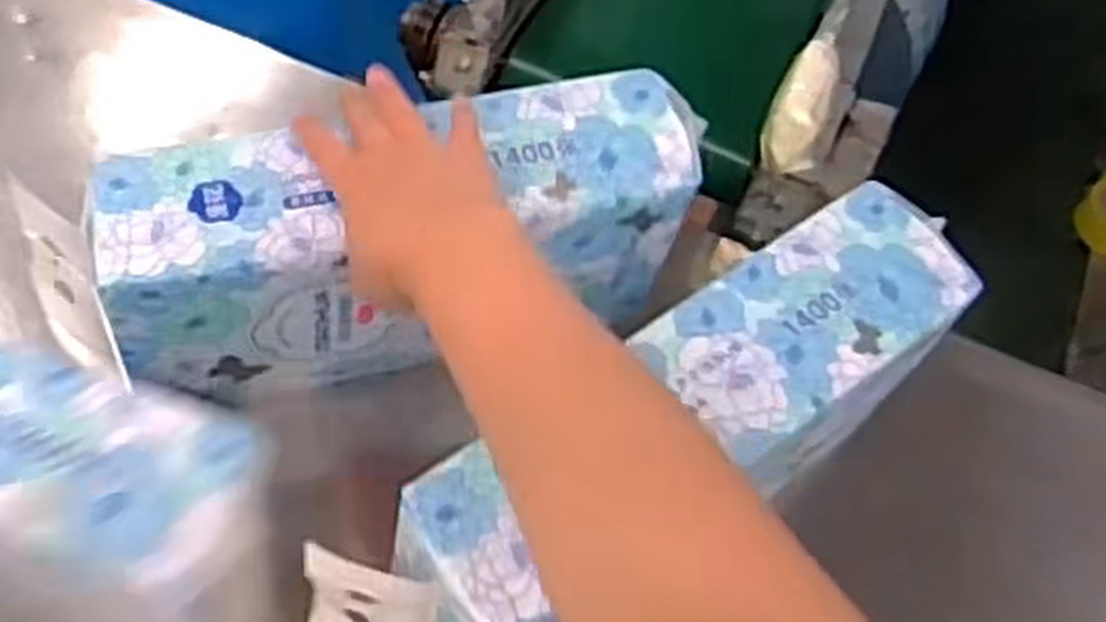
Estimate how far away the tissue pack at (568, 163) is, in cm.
71.7
